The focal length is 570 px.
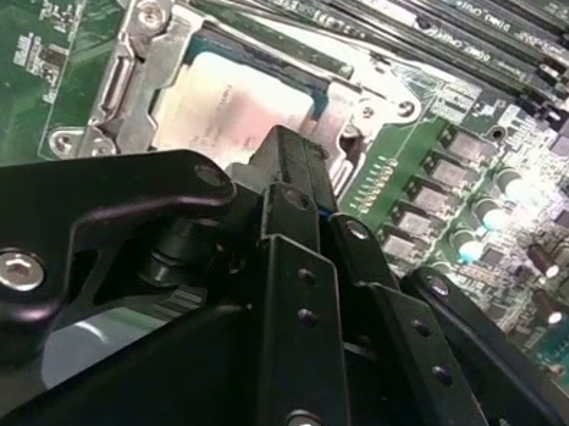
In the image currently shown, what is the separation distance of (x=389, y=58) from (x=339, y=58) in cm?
1.5

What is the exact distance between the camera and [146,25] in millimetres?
158

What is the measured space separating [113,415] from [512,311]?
197mm

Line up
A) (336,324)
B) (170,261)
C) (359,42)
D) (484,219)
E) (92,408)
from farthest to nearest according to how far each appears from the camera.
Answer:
(484,219) → (359,42) → (170,261) → (336,324) → (92,408)

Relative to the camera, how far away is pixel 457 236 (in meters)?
0.20

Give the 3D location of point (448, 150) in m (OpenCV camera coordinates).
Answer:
(0.052, -0.020, 0.184)

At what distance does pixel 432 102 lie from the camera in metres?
0.18

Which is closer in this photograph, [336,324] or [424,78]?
[336,324]

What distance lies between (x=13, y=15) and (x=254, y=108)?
0.08 meters

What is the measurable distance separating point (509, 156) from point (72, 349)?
16.4cm

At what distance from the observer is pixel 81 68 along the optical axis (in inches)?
6.67

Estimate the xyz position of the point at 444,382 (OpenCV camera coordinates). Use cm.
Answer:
(2.4, 2.5, 8.8)

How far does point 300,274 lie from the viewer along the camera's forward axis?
0.307 feet

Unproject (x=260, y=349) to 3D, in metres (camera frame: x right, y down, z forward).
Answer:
(-0.003, 0.018, 0.074)

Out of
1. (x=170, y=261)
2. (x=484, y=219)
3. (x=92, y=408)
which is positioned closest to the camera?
(x=92, y=408)

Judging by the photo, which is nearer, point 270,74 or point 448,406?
point 448,406

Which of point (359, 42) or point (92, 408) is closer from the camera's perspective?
point (92, 408)

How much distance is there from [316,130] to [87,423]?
0.12 m

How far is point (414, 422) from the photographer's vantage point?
0.08 meters

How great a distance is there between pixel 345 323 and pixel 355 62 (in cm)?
9.3

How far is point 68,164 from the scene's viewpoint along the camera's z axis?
0.09m

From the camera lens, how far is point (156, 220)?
0.328 ft

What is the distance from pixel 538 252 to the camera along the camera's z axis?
20.9cm
